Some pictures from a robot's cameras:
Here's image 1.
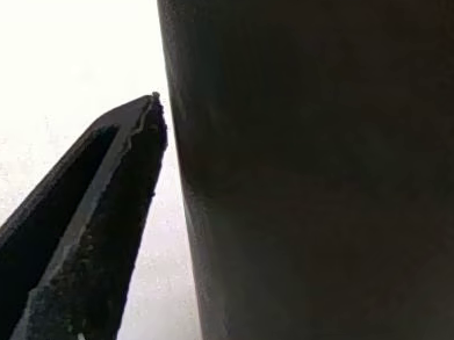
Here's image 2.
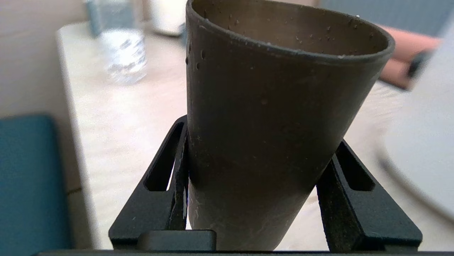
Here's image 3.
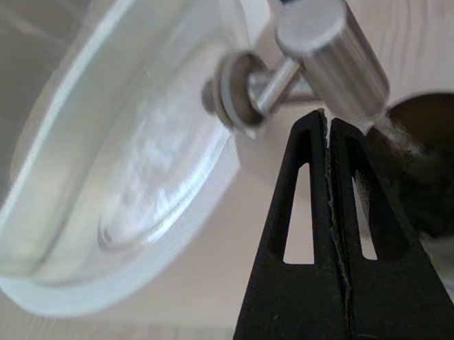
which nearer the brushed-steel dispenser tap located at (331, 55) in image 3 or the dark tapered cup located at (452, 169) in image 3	The brushed-steel dispenser tap
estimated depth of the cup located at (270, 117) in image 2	0.058 m
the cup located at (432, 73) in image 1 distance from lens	0.073 m
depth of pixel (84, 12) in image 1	0.248 m
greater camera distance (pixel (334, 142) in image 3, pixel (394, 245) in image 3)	Pixel (334, 142) in image 3
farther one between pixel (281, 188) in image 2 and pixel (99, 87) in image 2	Pixel (99, 87) in image 2
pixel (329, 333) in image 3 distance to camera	0.070 m
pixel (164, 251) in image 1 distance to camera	0.175 m
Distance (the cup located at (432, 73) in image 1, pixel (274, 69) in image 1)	0.017 m
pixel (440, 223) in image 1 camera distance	0.091 m
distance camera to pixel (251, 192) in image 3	0.185 m
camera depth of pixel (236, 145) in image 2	0.068 m
